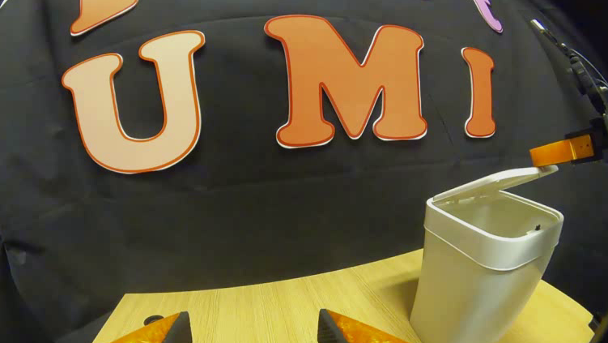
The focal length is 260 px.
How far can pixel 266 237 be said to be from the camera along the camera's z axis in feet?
1.81

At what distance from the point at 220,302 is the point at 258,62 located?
60.4 centimetres

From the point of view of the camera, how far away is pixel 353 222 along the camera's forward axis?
59.7 centimetres

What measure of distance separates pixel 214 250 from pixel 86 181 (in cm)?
35.9

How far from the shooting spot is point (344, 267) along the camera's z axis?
24.29 inches

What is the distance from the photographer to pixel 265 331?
0.41 meters

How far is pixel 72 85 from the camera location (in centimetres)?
38.3

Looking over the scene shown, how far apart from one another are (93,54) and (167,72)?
0.694ft

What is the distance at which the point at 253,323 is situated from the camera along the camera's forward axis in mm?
432

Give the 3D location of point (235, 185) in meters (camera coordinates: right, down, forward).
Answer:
(-0.140, 0.031, 0.515)

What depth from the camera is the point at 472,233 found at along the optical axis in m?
0.28

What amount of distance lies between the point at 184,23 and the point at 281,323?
2.445 ft

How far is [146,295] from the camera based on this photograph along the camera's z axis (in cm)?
50.5

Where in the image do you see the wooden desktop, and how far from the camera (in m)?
(252, 336), 0.393 m

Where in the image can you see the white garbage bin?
(482, 288)

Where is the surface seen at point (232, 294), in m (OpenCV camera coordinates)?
(-0.160, 0.330, 0.530)

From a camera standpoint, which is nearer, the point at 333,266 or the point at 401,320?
the point at 401,320
